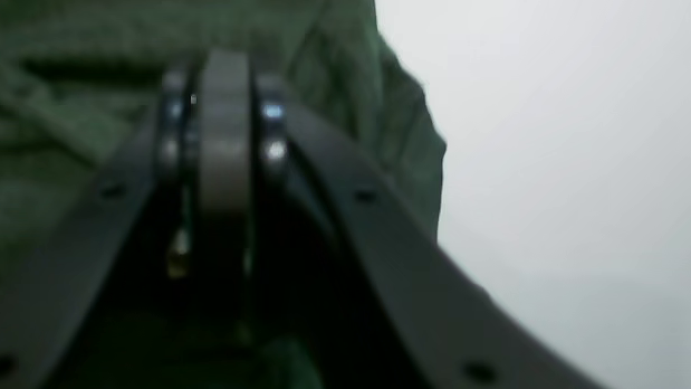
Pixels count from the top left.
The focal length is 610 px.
Prompt: What is the distance between the camera and the surface at (394,286)? Use a full sentence.
Response: The distance between the camera and the surface at (394,286) comes out to 7.0 centimetres.

Prompt: How far away from the viewer does the surface at (459,341) sit? Use a full sentence.
Response: Seen from the camera, the surface at (459,341) lies at a depth of 6.4 centimetres.

Prompt: Can you tell how far the surface at (541,76) is from the camera? Use a full sentence.
Response: Relative to the camera, the surface at (541,76) sits at a depth of 23.0 centimetres.

Prompt: Who's closer to the camera, the surface at (613,379) or the surface at (337,234)? Use a full sentence.
Response: Between the surface at (613,379) and the surface at (337,234), the one more in the foreground is the surface at (337,234).

